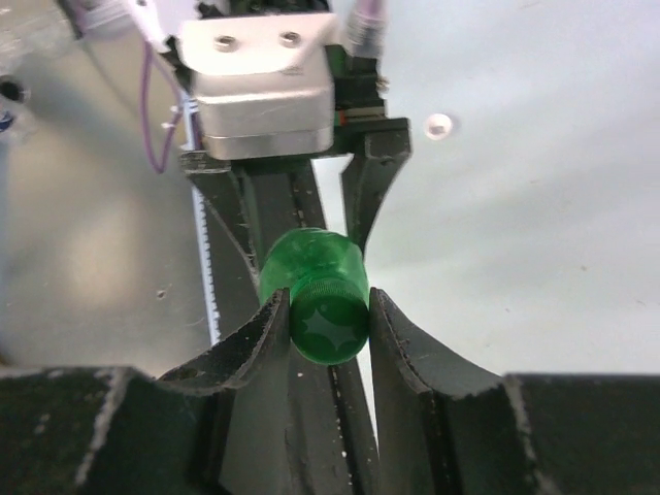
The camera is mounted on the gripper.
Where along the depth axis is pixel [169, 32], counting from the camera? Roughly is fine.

15 inches

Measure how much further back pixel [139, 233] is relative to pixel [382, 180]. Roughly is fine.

13 inches

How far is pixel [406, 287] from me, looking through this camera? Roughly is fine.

17 inches

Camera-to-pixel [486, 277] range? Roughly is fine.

17 inches

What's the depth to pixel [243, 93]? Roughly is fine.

5 inches

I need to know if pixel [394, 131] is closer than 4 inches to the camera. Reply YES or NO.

NO

